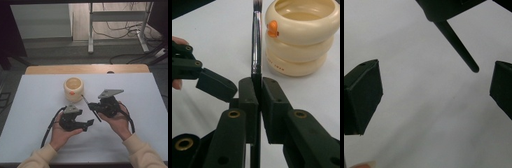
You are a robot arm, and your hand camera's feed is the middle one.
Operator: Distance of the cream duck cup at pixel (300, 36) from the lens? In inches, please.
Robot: 7.6 in
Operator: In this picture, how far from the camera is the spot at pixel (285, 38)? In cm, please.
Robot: 20.3 cm
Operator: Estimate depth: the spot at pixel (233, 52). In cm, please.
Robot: 31.2 cm
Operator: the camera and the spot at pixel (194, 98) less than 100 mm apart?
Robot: no
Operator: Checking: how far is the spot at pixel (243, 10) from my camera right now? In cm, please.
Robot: 40.5 cm
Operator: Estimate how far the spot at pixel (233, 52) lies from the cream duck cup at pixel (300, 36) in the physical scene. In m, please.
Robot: 0.157 m
